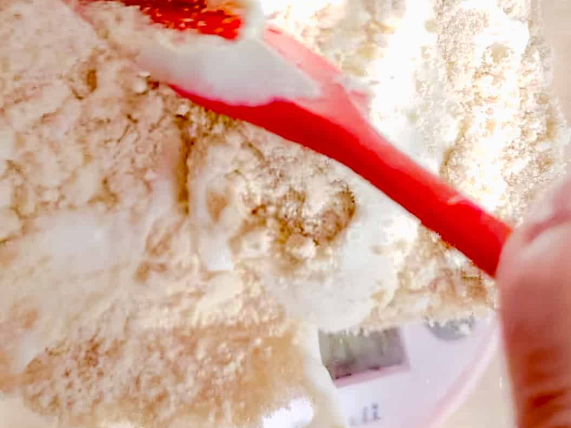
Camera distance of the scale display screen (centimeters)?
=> 41.5 cm.
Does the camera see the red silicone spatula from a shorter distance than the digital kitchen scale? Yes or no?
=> Yes.
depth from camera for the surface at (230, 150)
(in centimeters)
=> 37.2 cm.
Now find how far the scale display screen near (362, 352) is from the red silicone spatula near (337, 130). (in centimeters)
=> 9.9 cm.
